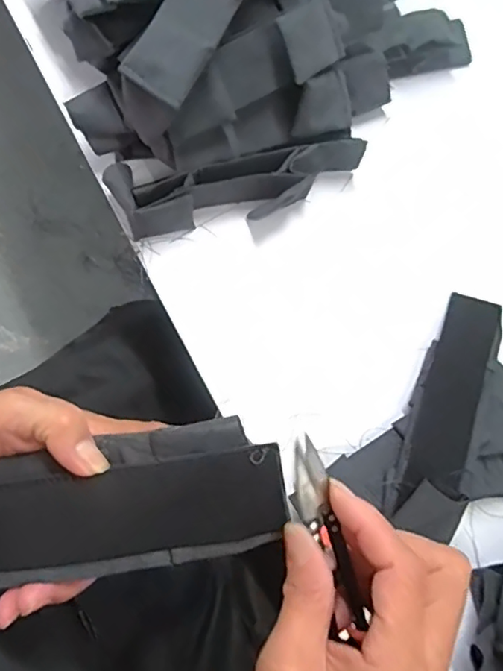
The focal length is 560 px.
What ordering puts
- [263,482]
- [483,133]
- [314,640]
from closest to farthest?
[314,640]
[263,482]
[483,133]

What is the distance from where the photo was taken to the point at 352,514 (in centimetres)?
23.1

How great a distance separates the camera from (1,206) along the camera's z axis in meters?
1.248

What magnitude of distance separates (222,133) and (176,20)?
0.276ft

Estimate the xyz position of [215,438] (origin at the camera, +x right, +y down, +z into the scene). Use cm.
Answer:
(-1.6, 4.3, 23.8)

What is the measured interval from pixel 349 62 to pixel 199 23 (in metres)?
0.143

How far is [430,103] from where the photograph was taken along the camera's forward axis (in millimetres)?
499

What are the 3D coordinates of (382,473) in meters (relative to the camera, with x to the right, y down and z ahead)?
(0.093, 0.098, 0.420)

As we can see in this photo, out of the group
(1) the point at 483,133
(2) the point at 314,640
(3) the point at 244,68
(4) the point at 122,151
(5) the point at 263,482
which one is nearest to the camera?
(2) the point at 314,640

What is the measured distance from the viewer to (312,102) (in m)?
0.420

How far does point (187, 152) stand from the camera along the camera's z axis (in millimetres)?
418

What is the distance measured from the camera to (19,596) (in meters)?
0.235

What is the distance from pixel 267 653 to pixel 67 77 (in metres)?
0.470

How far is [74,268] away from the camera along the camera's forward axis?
4.110ft

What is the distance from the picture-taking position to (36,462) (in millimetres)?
253

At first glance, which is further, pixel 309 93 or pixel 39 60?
pixel 39 60

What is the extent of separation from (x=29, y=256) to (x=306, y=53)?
1.034 meters

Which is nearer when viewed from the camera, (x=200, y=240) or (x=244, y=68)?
(x=244, y=68)

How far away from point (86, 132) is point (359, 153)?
0.714ft

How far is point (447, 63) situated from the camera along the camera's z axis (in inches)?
19.69

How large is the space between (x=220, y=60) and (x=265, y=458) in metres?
0.291

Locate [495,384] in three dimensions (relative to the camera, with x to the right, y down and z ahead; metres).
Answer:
(0.183, 0.036, 0.447)

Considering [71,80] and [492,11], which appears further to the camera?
[492,11]
